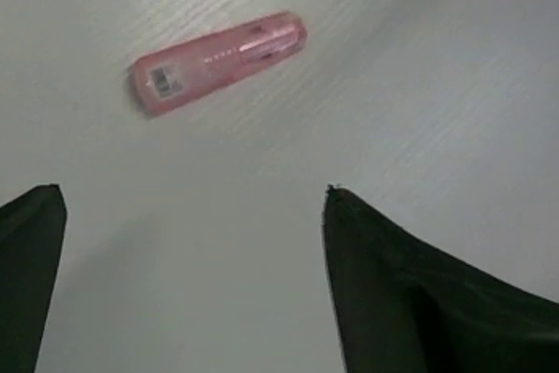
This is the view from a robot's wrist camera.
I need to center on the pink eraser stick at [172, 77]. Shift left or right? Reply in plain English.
To grasp the pink eraser stick at [172, 77], the jaws have to slide left.
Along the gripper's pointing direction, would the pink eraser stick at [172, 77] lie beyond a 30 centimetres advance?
no
